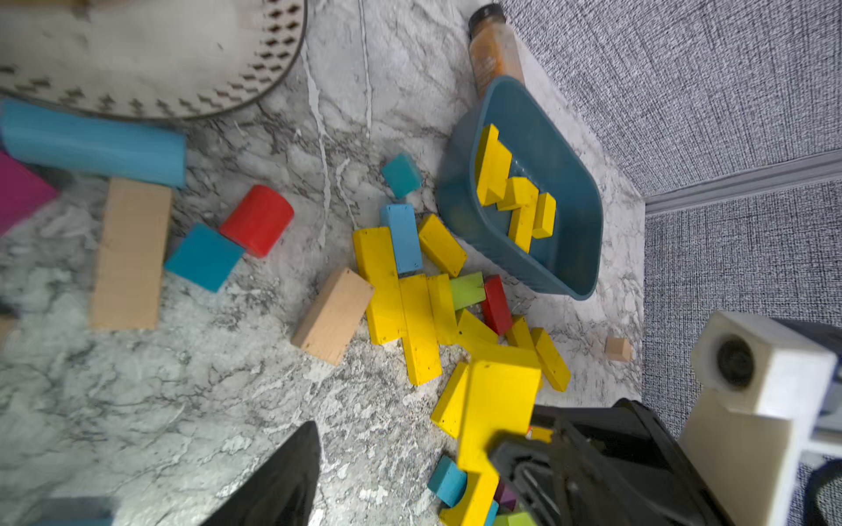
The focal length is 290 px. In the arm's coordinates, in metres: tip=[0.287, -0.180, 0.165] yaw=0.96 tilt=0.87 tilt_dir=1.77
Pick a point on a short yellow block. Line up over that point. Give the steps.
Short yellow block: at (545, 211)
Spot straight below the gripper: (297, 364)
Offset right in the image ≈ 0.274 m
Offset up in the image ≈ 0.149 m
Image right, in the arm's axes = (cos(yaw), sin(yaw)) = (cos(0.96), sin(0.96)) = (0.574, 0.819)
Image up, in the arm's axes = (-sin(yaw), cos(yaw)) = (-0.819, 0.574)
Move = offset right × image right + offset up × image up = 0.274 × (0.574, 0.819) + 0.149 × (-0.819, 0.574) = (0.035, 0.310) m
New position = tip + move = (0.287, -0.180) + (0.035, 0.310) = (0.322, 0.130) m
Distance to move = √(0.035² + 0.310²) = 0.312 m
Lined up to begin with (within 0.02 m)? 0.312 ≥ 0.02, so no
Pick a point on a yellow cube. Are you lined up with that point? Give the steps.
Yellow cube: at (522, 189)
Spot straight below the gripper: (297, 364)
Offset right in the image ≈ 0.229 m
Offset up in the image ≈ 0.165 m
Image right, in the arm's axes = (cos(yaw), sin(yaw)) = (cos(0.96), sin(0.96)) = (0.574, 0.819)
Image up, in the arm's axes = (-sin(yaw), cos(yaw)) = (-0.819, 0.574)
Move = offset right × image right + offset up × image up = 0.229 × (0.574, 0.819) + 0.165 × (-0.819, 0.574) = (-0.004, 0.282) m
New position = tip + move = (0.287, -0.180) + (-0.004, 0.282) = (0.283, 0.102) m
Distance to move = √((-0.004)² + 0.282²) = 0.282 m
Lined up (within 0.02 m)? 0.282 ≥ 0.02, so no
